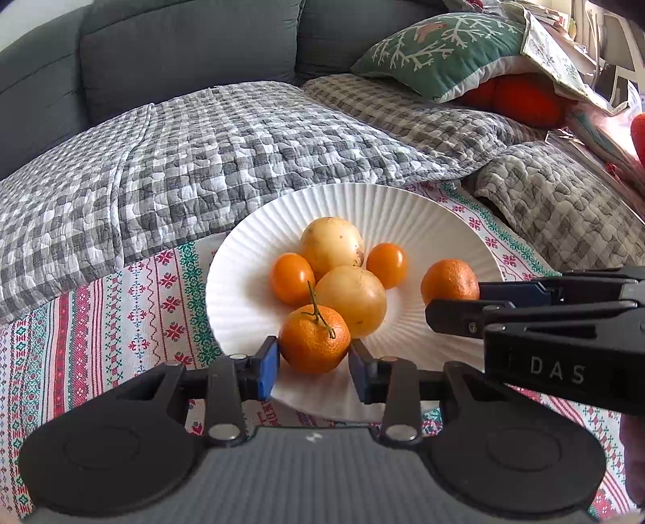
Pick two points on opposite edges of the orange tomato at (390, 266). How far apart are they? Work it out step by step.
Real span ≈ 3.3 cm
Edge pixels: (373, 248), (403, 279)
Apparent span = √((403 - 373)² + (279 - 248)²) = 43 px
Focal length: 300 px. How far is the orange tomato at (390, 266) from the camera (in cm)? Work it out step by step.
Distance from the camera = focal length · real span / apparent span = 300 · 3.3 / 43 = 23.0 cm
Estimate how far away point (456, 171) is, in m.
0.31
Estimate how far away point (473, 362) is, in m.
0.15
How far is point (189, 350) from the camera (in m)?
0.20
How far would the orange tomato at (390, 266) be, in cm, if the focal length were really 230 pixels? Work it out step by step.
Distance from the camera = focal length · real span / apparent span = 230 · 3.3 / 43 = 17.7 cm
